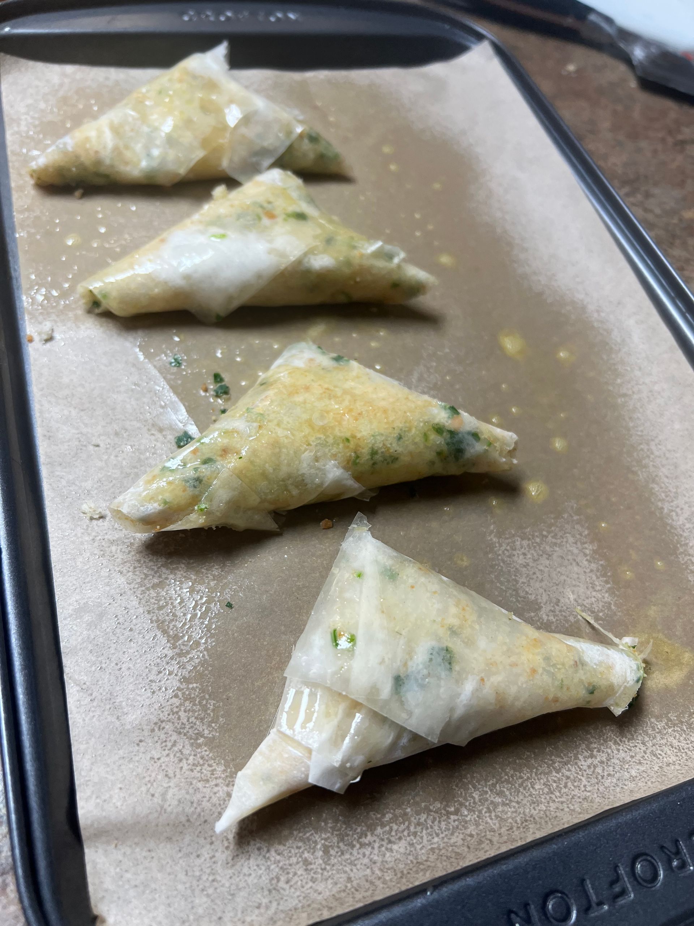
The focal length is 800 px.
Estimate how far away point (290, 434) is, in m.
0.28
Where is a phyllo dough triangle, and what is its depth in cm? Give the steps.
Position in the image: (413, 674)
Endpoints: (279, 708), (631, 641)
Apparent size = sqrt((631 - 279)^2 + (708 - 641)^2) = 358 px
Real size ≈ 11.0 cm
Distance from the camera = focal length * real size / apparent size = 800 * 11.0 / 358 = 24.6 cm
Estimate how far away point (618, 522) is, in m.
0.30
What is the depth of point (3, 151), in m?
0.35
